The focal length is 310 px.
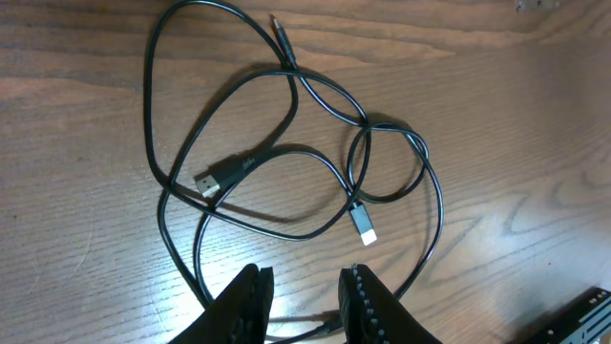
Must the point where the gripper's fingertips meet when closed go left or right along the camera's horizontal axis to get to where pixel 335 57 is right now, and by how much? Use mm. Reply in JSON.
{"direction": "right", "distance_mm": 24}

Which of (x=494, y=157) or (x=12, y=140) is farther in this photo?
(x=494, y=157)

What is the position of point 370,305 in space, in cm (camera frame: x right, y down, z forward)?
(1.4, 3.0, 7.0)

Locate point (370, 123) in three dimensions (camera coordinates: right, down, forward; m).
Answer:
(0.056, -0.043, 0.275)

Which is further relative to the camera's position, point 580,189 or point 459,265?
point 580,189

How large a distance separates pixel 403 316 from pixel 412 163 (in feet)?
0.837

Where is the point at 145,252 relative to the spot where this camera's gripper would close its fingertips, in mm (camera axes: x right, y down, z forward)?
(-109, 21, 115)

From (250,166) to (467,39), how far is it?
0.258m

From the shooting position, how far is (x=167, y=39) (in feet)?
0.658

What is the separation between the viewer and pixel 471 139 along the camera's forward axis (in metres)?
0.334

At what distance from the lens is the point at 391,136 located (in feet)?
0.944

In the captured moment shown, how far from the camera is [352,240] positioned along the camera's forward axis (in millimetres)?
282

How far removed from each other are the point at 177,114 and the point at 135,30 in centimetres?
5.6

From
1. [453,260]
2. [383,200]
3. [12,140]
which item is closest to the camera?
[12,140]

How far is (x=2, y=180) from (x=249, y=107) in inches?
5.92

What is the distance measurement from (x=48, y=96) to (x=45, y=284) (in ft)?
0.373

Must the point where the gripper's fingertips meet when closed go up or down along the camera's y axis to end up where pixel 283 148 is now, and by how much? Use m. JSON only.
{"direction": "up", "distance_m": 0.053}

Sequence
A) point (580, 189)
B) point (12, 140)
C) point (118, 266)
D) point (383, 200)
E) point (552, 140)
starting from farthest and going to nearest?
point (580, 189)
point (552, 140)
point (383, 200)
point (118, 266)
point (12, 140)

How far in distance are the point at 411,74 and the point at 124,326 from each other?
0.308m

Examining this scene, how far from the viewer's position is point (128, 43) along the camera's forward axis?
19.2 centimetres

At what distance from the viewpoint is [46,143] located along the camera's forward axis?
18.0 cm

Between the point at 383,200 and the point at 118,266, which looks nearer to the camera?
the point at 118,266

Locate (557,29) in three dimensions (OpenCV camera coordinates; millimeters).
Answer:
(306, -176, 376)

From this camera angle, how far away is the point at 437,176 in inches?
12.54

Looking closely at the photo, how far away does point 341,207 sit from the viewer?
273 millimetres

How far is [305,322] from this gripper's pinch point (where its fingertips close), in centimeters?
20.1

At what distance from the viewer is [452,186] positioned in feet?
1.083
